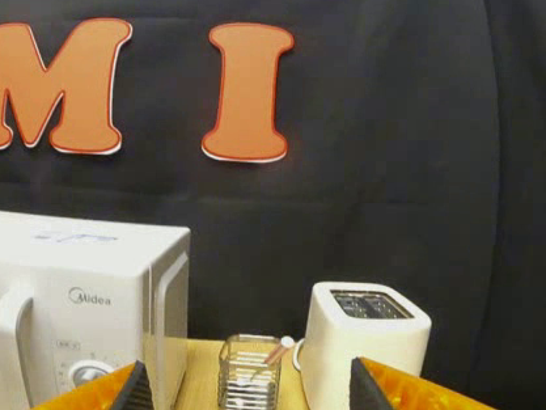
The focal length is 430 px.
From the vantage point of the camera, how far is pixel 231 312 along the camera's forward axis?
30.07 inches

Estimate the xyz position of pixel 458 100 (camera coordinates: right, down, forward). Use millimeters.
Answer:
(390, -239, 781)

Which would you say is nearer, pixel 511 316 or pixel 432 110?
pixel 511 316

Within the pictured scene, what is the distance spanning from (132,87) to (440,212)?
0.66 m

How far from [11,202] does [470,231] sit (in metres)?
0.93

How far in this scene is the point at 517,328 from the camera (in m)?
0.65

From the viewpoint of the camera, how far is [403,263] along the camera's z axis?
782mm

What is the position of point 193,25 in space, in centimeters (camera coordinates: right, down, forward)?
(-15.1, -39.4, 73.0)

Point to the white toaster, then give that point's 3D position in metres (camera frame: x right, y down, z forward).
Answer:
(363, 347), at (0.094, 0.166, 0.398)

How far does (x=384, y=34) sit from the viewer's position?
76.6 centimetres

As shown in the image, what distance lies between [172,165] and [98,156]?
0.14m

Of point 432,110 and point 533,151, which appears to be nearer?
point 533,151

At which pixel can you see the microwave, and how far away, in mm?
[16,303], 266 mm

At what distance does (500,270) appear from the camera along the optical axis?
0.72m

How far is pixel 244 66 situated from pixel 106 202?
15.36 inches

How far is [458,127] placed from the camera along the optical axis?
2.566 feet

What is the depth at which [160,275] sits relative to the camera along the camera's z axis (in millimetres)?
361

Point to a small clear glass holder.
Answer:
(250, 376)

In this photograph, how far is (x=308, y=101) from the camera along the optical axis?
0.76 meters
